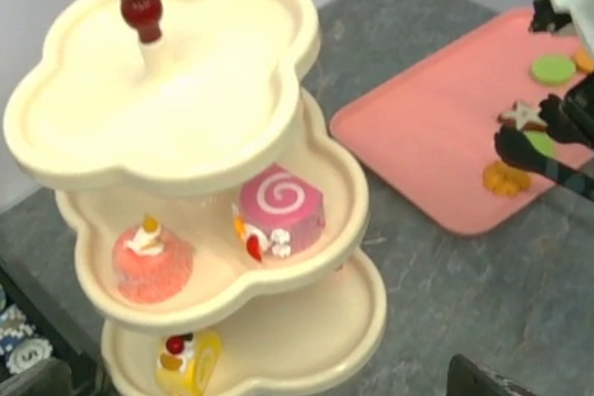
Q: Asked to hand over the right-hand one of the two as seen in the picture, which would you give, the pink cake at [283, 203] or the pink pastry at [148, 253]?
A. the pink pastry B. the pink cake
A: B
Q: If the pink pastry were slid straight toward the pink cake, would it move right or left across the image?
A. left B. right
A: B
